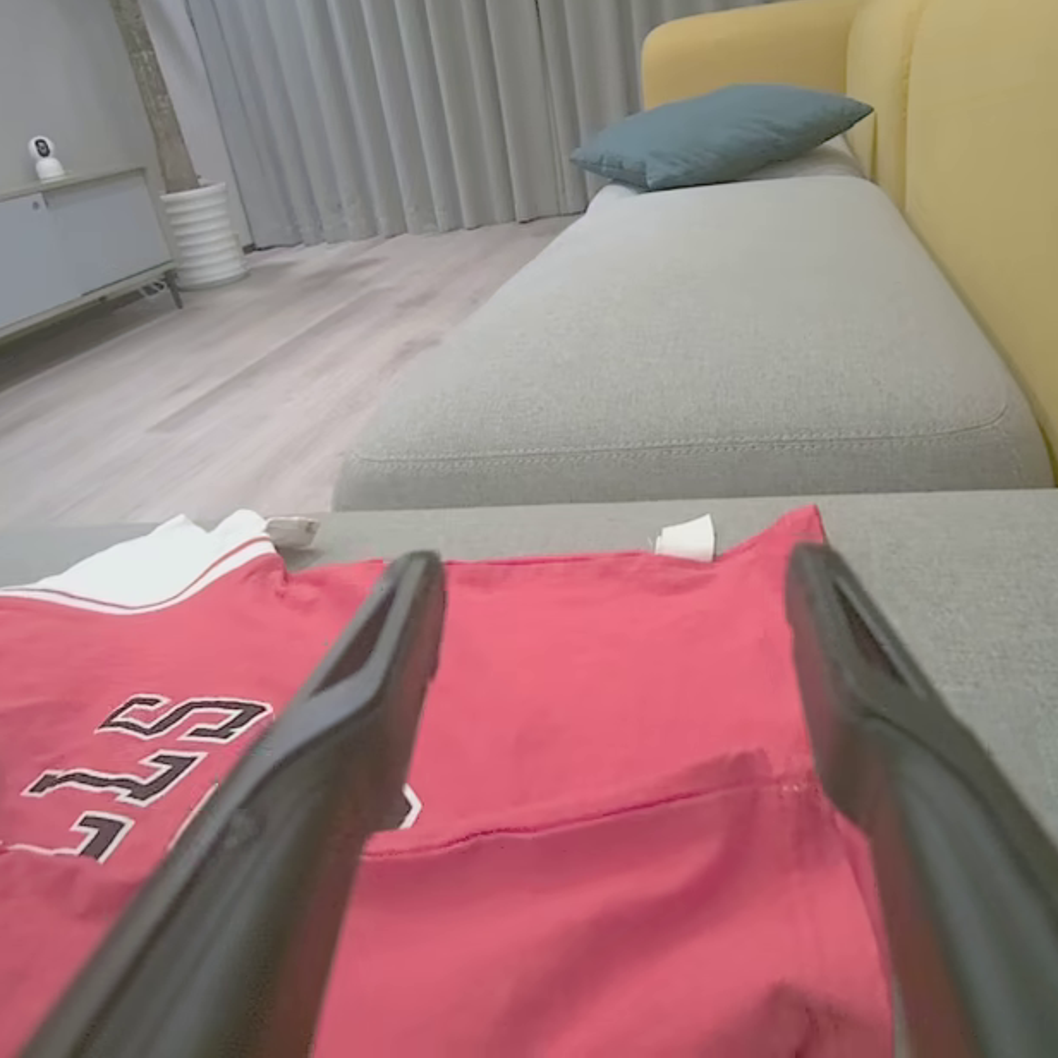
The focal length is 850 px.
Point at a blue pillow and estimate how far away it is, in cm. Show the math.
Position in the image: (698, 141)
Endpoints: (591, 173), (850, 99)
Size in the image = √((850 − 591)² + (173 − 99)²) = 269 px
True size ≈ 53.9 cm
Distance from the camera = focal length × true size / size in the image = 850 × 53.9 / 269 = 170.3 cm
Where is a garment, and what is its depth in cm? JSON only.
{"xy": [614, 897], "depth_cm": 21.9}
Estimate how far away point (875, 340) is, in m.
0.688
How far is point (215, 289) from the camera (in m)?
3.372
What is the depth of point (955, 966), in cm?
6.2
